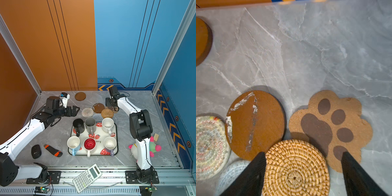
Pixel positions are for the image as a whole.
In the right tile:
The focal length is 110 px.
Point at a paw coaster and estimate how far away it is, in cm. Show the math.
Pixel: (330, 126)
Endpoints: (319, 147), (356, 99)
Size in the image = sqrt((356 - 319)**2 + (147 - 99)**2) = 61 px
Real size ~ 9.2 cm
Distance = focal length * real size / size in the image = 110 * 9.2 / 61 = 16.6 cm
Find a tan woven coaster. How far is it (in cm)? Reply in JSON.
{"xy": [296, 169], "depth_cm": 16.8}
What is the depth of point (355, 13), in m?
0.201
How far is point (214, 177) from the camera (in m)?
0.196
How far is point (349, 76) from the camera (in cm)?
18.5
